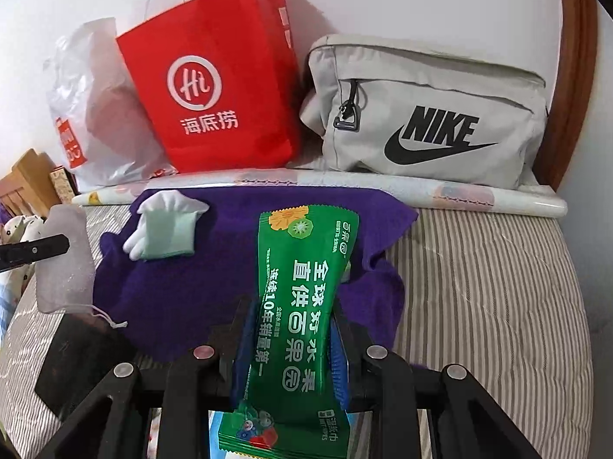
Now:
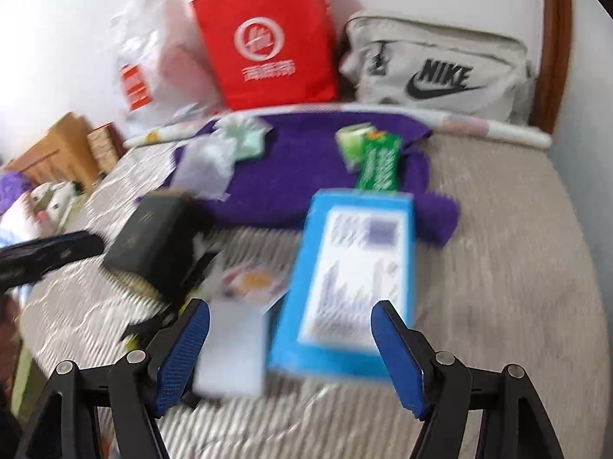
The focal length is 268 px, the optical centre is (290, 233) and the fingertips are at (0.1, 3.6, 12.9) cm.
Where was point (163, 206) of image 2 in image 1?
[78, 337]
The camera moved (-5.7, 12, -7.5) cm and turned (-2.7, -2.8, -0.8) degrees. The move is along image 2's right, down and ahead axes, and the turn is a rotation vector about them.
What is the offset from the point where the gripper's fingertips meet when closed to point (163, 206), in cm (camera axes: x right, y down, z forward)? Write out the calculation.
Match in image 1: (78, 337)
Lens distortion: too large to triangulate
Estimated depth ≈ 27.3 cm
Right of the camera ≈ -14.1 cm
Down from the camera ≈ -2.9 cm
From the fingertips = (right, down, depth) − fingertips = (-14.1, -2.9, 27.3) − (0.1, 3.6, 12.9) = (-14.2, -6.5, 14.4) cm
Between the fingers? no
